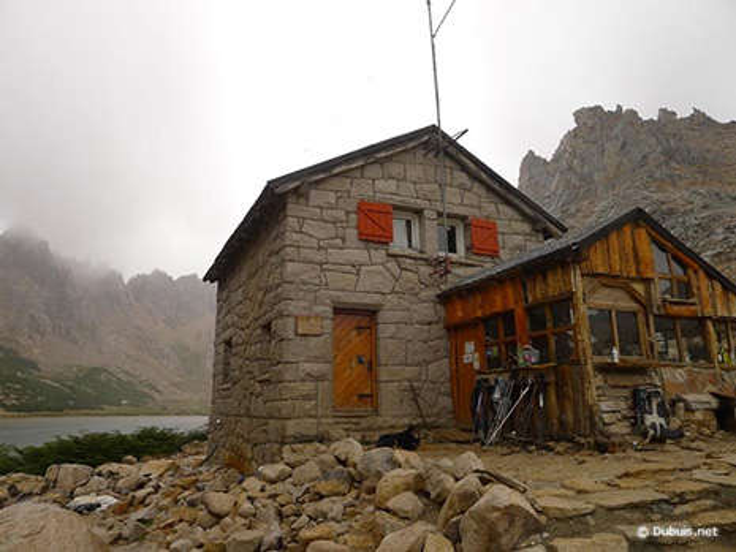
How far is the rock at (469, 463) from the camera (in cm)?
443.9
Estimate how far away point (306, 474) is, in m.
5.691
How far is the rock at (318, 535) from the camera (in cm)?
432.8
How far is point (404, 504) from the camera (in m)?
4.172
